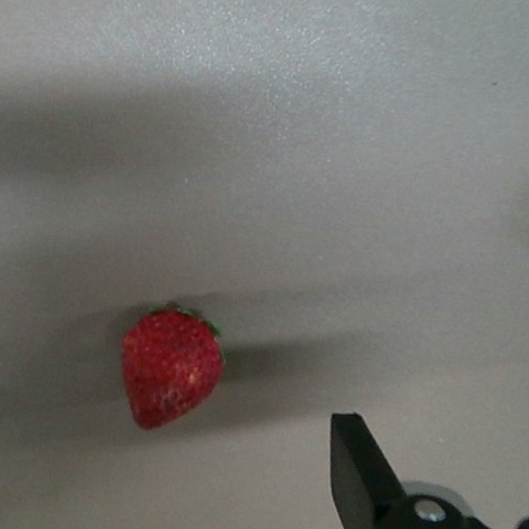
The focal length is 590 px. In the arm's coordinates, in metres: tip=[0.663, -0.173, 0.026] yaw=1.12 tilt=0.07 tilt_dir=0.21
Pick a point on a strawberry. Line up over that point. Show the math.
Strawberry: at (170, 352)
Going straight down, the gripper lands at: (157, 413)
Gap right in the picture ~ 0.003 m
Gap up in the picture ~ 0.016 m
Picture right, in the arm's axes = (cos(yaw), sin(yaw)) = (cos(1.12), sin(1.12)) = (0.436, 0.900)
Picture up, in the arm's axes = (-sin(yaw), cos(yaw)) = (-0.900, 0.436)
Move = gap right * picture right + gap up * picture up = 0.003 * (0.436, 0.900) + 0.016 * (-0.900, 0.436) = (-0.013, 0.010) m
Target = tip + move = (0.663, -0.173) + (-0.013, 0.010) = (0.650, -0.163) m
Length of the move = sqrt((-0.013)**2 + 0.010**2) = 0.016 m
Already lined up (within 0.02 m)? 0.016 < 0.02, so yes
